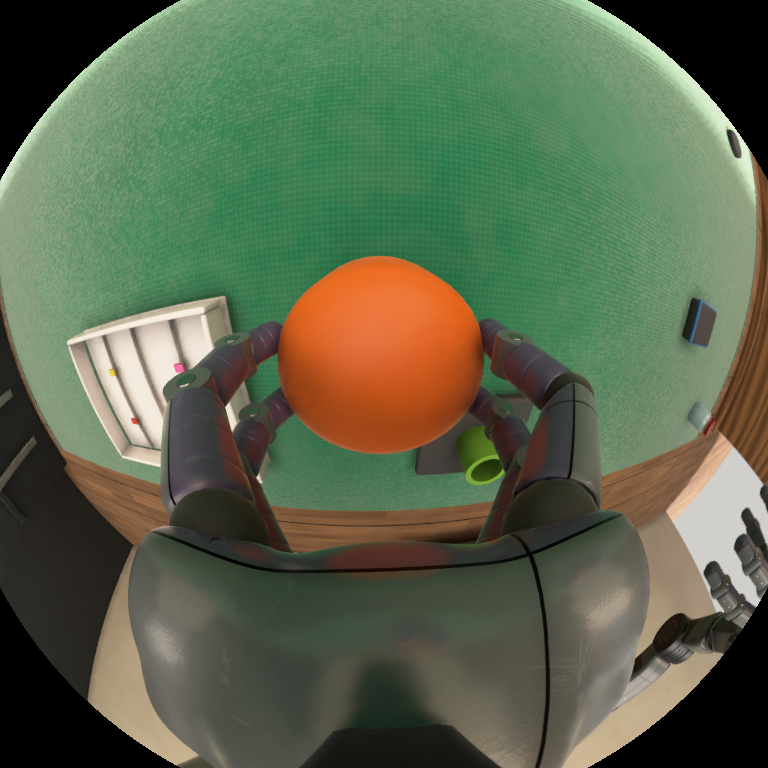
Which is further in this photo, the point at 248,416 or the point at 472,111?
the point at 472,111

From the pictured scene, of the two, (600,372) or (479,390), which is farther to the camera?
(600,372)

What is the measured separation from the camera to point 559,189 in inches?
7.51

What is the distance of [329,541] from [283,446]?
33.2 centimetres

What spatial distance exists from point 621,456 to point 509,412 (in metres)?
0.62

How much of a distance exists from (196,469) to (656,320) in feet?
1.88

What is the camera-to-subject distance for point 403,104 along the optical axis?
15.1 centimetres

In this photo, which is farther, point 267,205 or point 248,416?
point 267,205

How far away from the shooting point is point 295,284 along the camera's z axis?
250 millimetres

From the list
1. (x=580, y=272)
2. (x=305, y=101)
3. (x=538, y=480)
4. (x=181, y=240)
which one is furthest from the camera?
(x=580, y=272)

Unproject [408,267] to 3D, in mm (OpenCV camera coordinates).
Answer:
(12, -55, 115)

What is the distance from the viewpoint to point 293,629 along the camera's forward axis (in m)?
0.02

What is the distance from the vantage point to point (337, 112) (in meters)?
0.15

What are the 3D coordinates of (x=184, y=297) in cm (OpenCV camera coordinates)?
(-24.4, -10.6, 24.3)

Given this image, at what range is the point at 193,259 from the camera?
0.727ft

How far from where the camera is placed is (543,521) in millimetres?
38

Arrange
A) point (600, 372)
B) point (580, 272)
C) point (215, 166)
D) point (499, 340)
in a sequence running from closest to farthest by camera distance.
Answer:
1. point (499, 340)
2. point (215, 166)
3. point (580, 272)
4. point (600, 372)

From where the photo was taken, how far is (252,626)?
0.02 meters

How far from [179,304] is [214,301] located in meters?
0.08

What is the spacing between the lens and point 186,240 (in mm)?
209

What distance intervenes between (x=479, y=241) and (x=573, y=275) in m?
0.14

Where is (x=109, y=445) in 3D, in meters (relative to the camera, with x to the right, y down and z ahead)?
(-0.687, 0.154, 0.382)

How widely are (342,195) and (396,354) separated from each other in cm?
19.8
